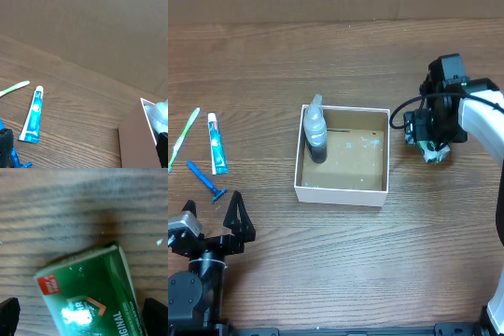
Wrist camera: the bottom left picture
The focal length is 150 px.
Give me the range from the camera to the small green cardboard packet at (84, 285).
A) 16.8 centimetres B) 8.4 centimetres C) 33.7 centimetres
-> B)
Give me the range from the camera to point (53, 241).
A) 10.8 centimetres B) 48.2 centimetres C) 101.6 centimetres D) 22.8 centimetres
-> A)
Give me the range from the camera to point (145, 263).
A) 10.7 centimetres B) 6.5 centimetres
-> A)
Give me the range from the camera to point (148, 225).
A) 42.2 centimetres B) 5.0 centimetres C) 20.7 centimetres D) 10.1 centimetres
-> D)
Give me the range from the camera to point (64, 249).
A) 44.9 centimetres B) 10.9 centimetres C) 22.1 centimetres
-> B)
Give me the range from the camera to point (48, 229).
A) 10.7 centimetres B) 7.1 centimetres
-> A)
How far does point (137, 324) lie from the point of view of this shot?
A) 8.7 centimetres B) 35.3 centimetres C) 22.2 centimetres D) 13.9 centimetres
-> A)
How far is point (163, 189) from point (48, 229)?
A) 4.5 centimetres B) 7.9 centimetres C) 13.8 centimetres
-> B)
